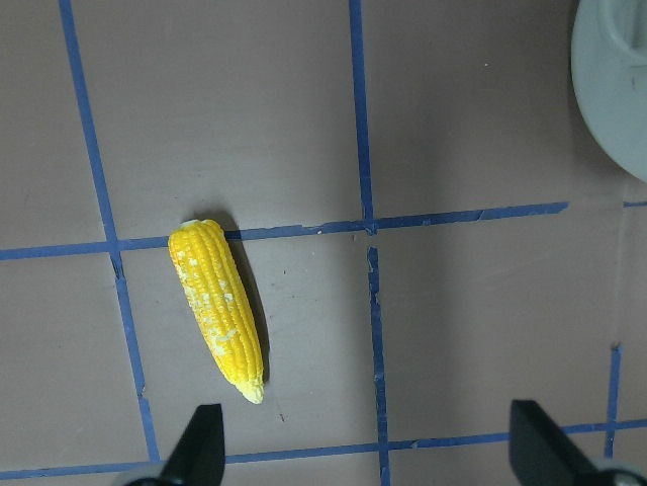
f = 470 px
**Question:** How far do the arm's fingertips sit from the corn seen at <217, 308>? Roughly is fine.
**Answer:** 28 centimeters.

